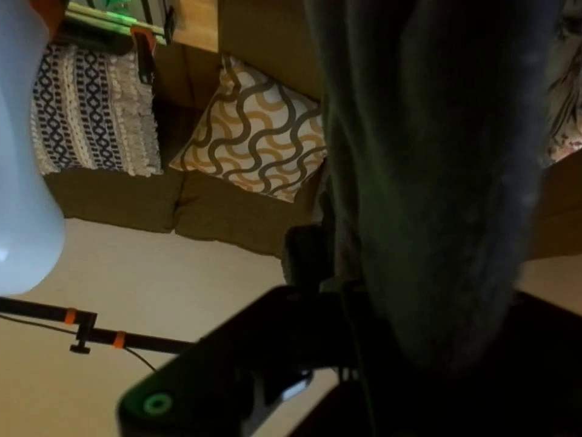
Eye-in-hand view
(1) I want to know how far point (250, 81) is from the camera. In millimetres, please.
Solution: Around 1145 millimeters.
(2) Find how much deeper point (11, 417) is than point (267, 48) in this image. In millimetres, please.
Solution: Around 532 millimeters.
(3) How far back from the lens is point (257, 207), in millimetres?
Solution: Around 1600 millimeters.
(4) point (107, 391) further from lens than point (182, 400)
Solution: Yes.
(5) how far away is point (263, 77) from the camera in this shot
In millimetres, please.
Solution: Around 1161 millimeters.
